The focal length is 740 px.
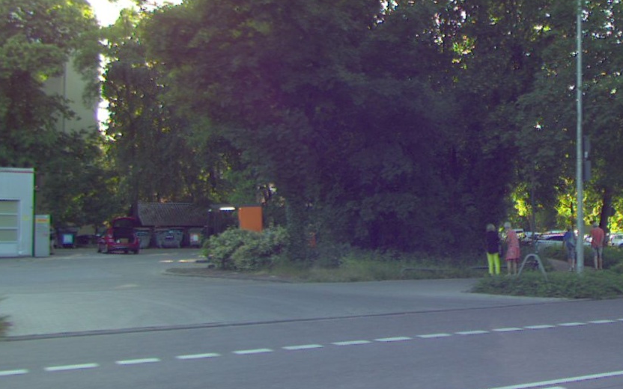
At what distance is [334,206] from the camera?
2626 cm

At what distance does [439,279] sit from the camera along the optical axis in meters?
18.5

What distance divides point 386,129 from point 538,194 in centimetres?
1290

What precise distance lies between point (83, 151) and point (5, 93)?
746cm

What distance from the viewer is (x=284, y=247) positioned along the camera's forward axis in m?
23.4

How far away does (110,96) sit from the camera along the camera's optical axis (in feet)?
173

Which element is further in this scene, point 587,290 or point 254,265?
point 254,265

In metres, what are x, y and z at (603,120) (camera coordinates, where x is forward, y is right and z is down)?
(16.34, 6.71, -1.66)

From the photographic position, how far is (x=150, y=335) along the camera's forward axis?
1025 centimetres

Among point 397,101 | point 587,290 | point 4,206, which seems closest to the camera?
point 587,290

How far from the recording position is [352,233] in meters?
27.5

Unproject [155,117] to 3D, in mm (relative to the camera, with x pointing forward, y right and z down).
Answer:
(51412, -10321, -4971)

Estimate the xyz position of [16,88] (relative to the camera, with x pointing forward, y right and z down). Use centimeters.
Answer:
(5273, -1967, -685)

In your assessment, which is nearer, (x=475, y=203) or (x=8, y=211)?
(x=475, y=203)

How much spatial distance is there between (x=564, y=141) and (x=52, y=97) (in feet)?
138

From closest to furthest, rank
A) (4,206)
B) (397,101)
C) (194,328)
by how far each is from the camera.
(194,328), (397,101), (4,206)

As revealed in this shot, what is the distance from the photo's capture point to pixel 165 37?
21.3 m

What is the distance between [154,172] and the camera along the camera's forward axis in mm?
51577

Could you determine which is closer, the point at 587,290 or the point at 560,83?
the point at 587,290

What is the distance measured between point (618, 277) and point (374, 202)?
29.9ft

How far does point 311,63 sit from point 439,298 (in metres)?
9.82

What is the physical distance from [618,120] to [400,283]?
669 cm

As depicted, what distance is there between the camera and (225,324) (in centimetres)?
1141
